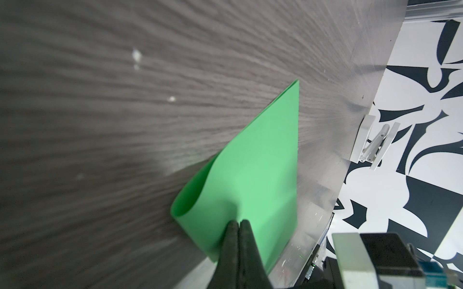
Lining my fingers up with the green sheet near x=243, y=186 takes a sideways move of 0.5 cm to the right.
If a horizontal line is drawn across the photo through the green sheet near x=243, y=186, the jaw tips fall below it.
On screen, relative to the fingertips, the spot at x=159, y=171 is higher.
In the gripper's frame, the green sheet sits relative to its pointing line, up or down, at 2.5 cm up.
